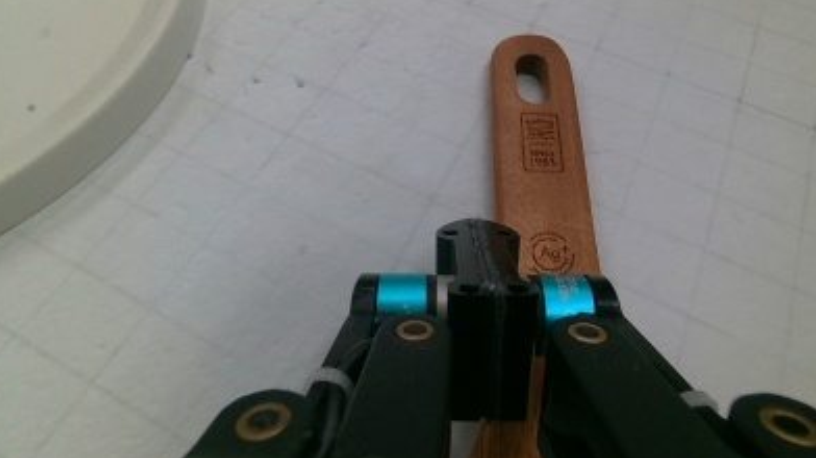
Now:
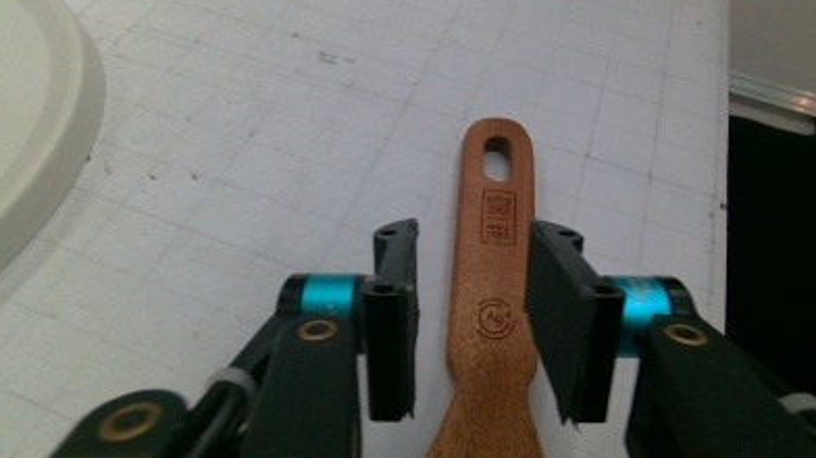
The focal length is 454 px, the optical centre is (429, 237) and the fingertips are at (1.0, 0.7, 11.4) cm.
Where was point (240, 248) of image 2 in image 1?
[350, 163]
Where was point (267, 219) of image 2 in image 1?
[379, 135]
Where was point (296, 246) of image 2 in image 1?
[412, 166]
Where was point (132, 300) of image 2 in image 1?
[235, 206]
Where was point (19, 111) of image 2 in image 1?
out of view
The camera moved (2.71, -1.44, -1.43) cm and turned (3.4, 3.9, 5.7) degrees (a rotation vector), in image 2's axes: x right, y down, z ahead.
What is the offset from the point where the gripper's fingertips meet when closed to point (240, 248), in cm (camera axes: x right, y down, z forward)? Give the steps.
Same point in image 1: (350, 163)
Lens distortion: small
Corrected for the turn = (350, 163) rotated by (-3.4, -3.9, -5.7) degrees = (313, 199)
Parallax in x = 313 − 240 = 73 px
Pixels from centre = 313 − 429 = -116 px
Depth = (focal length × move right − pixels from centre × move ahead) / parallax = (454 × 2.71 − (-116) × (-1.43)) / 73 = (1230.34 − 165.88) / 73 = 1064.46 / 73 = 14.6 cm
Right of the camera = (x − centre x) × depth / focal length = (240 − 429) × 14.6 / 454 = -6.1 cm
Down from the camera = (y − centre y) × depth / focal length = (248 − 237) × 14.6 / 454 = 0.4 cm
Offset = (right, down, depth) − fingertips = (-6.1, 0.4, 14.6) − (1.0, 0.7, 11.4) = (-7.1, -0.3, 3.2) cm
Between the fingers? no
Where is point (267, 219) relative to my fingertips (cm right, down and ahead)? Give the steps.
Same point in image 1: (379, 135)
Lens distortion: small
Corrected for the turn = (379, 135) rotated by (-3.4, -3.9, -5.7) degrees = (340, 169)
Parallax in x = 340 − 267 = 73 px
Pixels from centre = 340 − 429 = -89 px
Depth = (focal length × move right − pixels from centre × move ahead) / parallax = (454 × 2.71 − (-89) × (-1.43)) / 73 = (1230.34 − 127.27) / 73 = 1103.07 / 73 = 15.1 cm
Right of the camera = (x − centre x) × depth / focal length = (267 − 429) × 15.1 / 454 = -5.4 cm
Down from the camera = (y − centre y) × depth / focal length = (219 − 237) × 15.1 / 454 = -0.6 cm
Offset = (right, down, depth) − fingertips = (-5.4, -0.6, 15.1) − (1.0, 0.7, 11.4) = (-6.4, -1.3, 3.7) cm
Between the fingers? no
